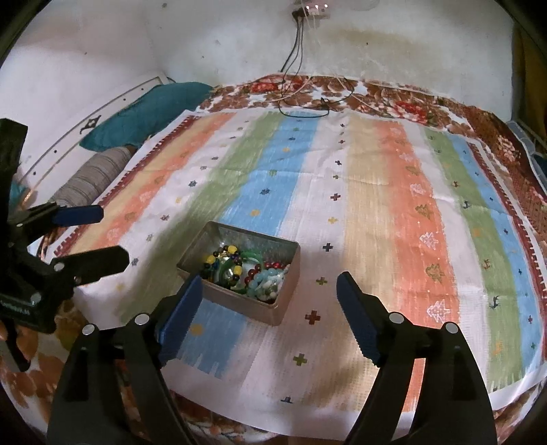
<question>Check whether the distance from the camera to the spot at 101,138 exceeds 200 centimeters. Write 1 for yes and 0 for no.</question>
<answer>0</answer>
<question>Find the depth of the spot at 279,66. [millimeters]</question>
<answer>~847 millimeters.</answer>
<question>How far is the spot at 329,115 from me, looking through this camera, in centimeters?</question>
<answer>~65.4 centimeters.</answer>
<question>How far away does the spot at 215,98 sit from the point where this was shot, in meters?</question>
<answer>~0.900 meters.</answer>
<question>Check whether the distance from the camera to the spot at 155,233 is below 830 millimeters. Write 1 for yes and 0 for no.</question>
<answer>1</answer>
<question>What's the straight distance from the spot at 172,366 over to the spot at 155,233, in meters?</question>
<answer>~0.264 meters.</answer>
